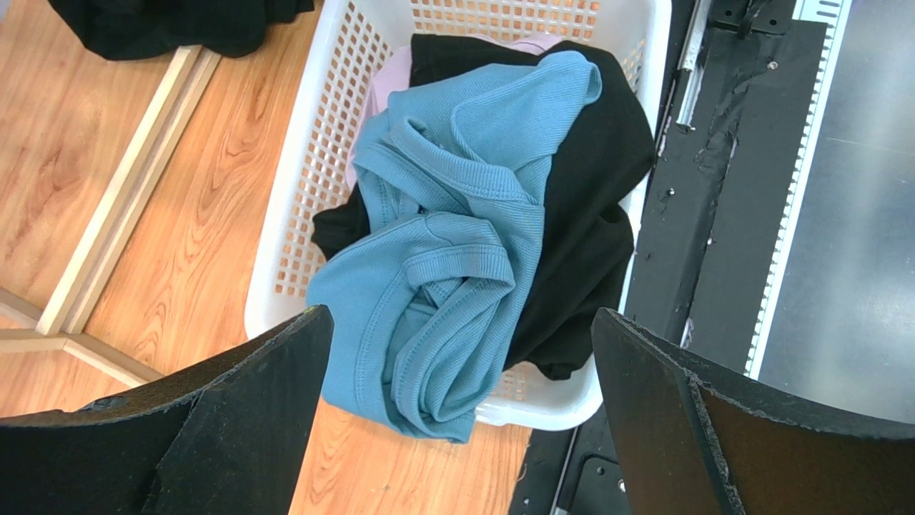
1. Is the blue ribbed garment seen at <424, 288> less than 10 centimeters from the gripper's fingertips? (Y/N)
N
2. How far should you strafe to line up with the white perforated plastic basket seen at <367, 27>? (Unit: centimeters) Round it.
left: 9
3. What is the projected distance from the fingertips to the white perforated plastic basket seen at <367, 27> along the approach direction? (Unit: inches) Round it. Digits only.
13
